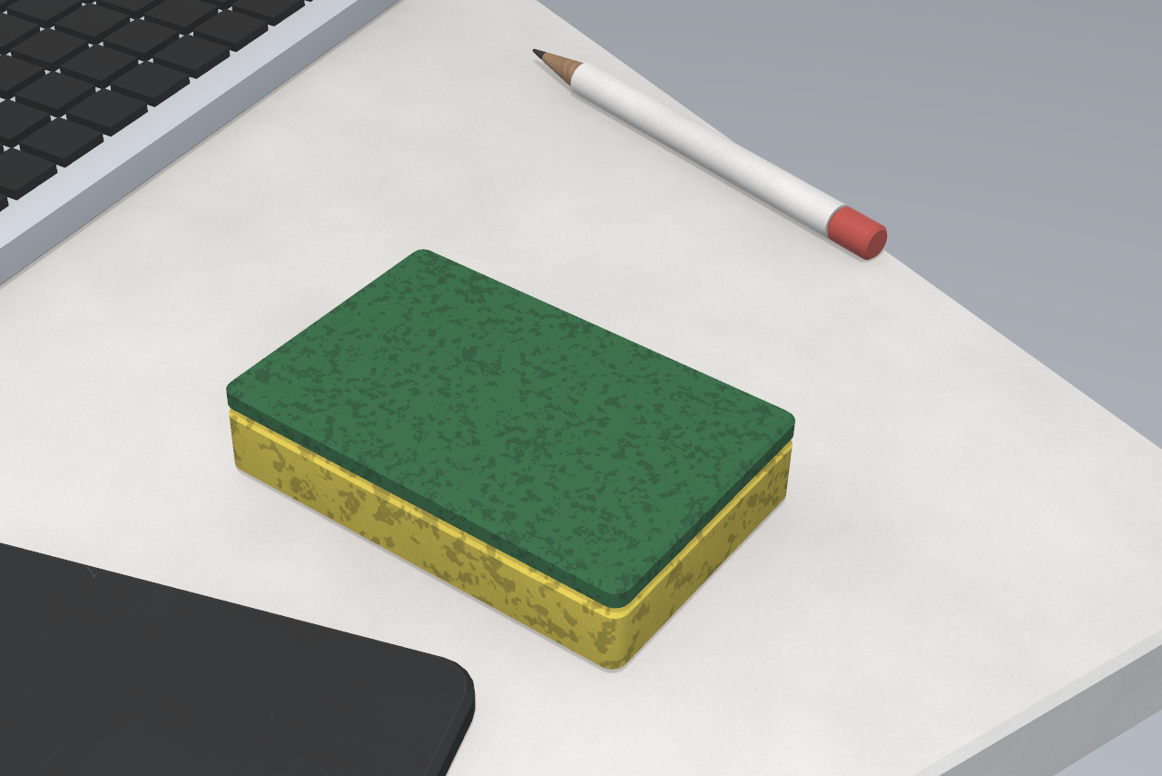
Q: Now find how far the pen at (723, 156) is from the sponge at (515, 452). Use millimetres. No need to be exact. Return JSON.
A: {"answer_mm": 160}
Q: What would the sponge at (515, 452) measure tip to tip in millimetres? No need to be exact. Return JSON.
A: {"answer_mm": 113}
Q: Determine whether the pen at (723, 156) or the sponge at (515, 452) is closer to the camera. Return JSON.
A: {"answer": "sponge"}
